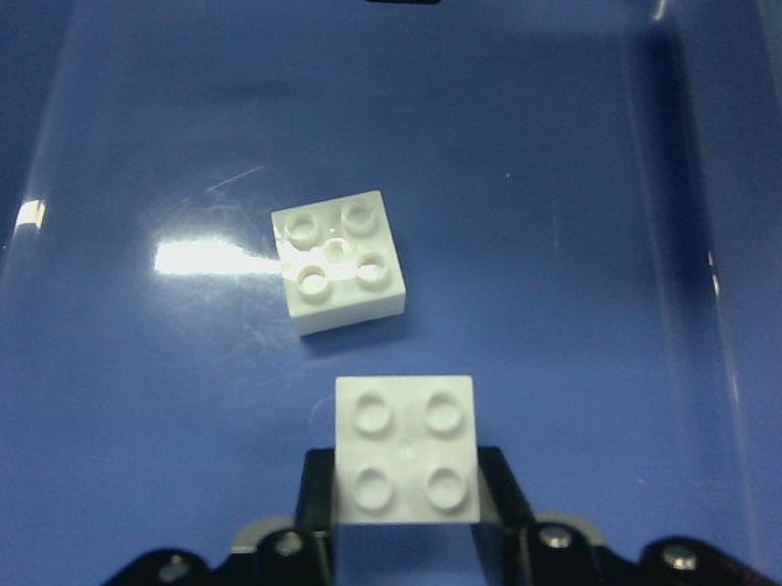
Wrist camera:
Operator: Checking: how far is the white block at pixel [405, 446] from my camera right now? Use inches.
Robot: 5.6 inches
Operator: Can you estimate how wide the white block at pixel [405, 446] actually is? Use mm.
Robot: 31 millimeters
